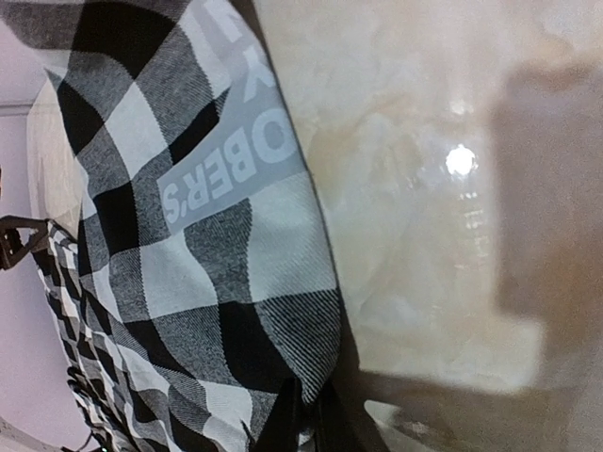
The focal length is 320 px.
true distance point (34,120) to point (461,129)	0.621 m
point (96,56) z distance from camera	0.108 m
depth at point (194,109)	0.109 m
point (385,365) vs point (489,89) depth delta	0.026 m
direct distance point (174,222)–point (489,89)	0.121 m
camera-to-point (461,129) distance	0.063 m
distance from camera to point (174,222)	0.128 m
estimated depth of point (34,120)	0.398 m
